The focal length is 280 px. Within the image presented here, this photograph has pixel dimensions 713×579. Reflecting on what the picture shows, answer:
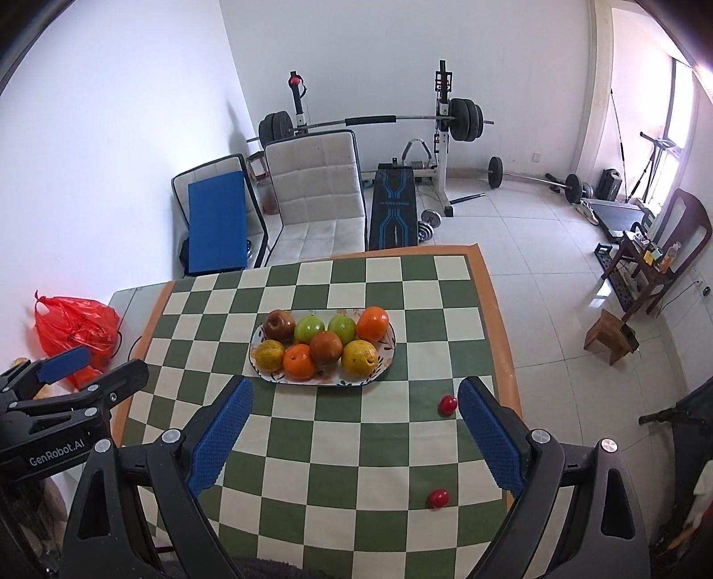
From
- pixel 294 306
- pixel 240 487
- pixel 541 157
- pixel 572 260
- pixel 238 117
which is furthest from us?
pixel 541 157

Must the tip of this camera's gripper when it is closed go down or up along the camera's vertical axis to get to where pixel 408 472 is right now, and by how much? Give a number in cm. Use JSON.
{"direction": "down", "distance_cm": 22.7}

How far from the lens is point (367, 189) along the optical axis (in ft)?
6.949

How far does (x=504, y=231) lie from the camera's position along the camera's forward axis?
1.677 meters

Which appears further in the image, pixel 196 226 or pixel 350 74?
pixel 350 74

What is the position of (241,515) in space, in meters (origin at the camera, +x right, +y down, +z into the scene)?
(-0.190, 0.360, 0.331)

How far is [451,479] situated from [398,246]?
133.0cm

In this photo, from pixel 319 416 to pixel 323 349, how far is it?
0.396 ft

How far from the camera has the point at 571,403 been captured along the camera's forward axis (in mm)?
945

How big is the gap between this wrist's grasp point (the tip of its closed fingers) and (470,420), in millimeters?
57

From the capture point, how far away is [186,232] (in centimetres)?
119.5

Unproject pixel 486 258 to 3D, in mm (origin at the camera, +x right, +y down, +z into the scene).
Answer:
(815, -266, 1544)

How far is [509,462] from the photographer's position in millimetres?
66

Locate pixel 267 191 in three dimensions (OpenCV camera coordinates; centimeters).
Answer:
(-70.5, -89.7, 203.3)

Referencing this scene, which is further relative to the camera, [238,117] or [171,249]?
[238,117]

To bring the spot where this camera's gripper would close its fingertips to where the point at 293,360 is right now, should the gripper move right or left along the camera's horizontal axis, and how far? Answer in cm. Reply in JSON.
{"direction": "left", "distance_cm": 10.1}

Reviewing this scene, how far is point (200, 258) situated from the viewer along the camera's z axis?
1.075m

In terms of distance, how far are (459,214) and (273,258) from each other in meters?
1.389

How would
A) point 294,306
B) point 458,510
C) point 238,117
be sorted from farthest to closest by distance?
1. point 238,117
2. point 294,306
3. point 458,510

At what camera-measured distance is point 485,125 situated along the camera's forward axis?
173.9 centimetres

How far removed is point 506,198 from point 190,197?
2244mm

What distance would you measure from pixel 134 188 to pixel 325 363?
1097 mm

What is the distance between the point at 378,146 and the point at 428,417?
211.7 centimetres

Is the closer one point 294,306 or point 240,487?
point 240,487

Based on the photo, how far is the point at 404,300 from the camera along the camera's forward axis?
0.557 meters

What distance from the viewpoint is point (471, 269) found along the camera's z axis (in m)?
0.583

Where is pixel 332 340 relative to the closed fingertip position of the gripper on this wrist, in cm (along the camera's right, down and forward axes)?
(-3.5, 2.3, 30.0)
